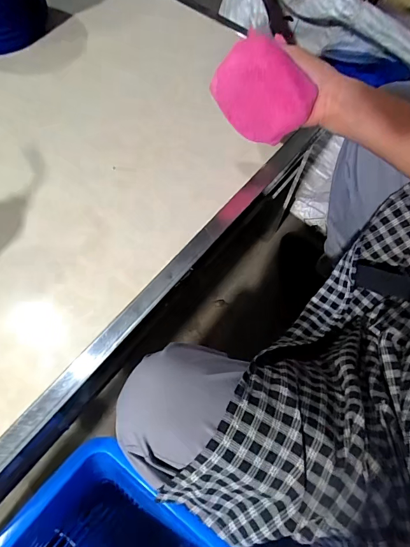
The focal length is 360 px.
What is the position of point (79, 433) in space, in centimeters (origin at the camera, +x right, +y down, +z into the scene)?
(-26.5, 34.0, 76.9)

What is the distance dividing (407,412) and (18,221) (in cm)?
47.7

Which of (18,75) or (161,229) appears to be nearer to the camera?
(161,229)

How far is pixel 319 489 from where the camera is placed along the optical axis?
1.128ft

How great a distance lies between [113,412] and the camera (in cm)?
80.3

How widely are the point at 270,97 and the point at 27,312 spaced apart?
371 mm

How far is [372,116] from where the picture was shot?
421mm

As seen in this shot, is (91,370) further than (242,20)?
No

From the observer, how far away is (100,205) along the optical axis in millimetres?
486

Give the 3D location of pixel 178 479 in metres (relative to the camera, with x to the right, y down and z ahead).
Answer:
(-0.026, 0.203, 0.357)

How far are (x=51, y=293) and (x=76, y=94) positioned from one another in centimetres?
32.8

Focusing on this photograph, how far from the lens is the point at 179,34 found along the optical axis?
2.158ft

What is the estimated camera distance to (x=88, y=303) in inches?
16.83

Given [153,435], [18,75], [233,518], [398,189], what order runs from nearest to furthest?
[153,435]
[233,518]
[398,189]
[18,75]

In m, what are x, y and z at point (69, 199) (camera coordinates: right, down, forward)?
(-0.183, -0.099, 0.487)

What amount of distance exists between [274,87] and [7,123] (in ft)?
1.350

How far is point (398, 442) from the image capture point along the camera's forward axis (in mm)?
394

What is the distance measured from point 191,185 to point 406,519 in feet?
1.503

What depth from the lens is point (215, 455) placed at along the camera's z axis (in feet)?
1.087

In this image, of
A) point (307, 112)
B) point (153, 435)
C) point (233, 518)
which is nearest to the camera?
point (153, 435)

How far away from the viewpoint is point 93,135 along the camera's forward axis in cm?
55.0

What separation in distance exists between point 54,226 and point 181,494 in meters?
0.347

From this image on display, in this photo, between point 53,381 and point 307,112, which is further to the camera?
point 307,112
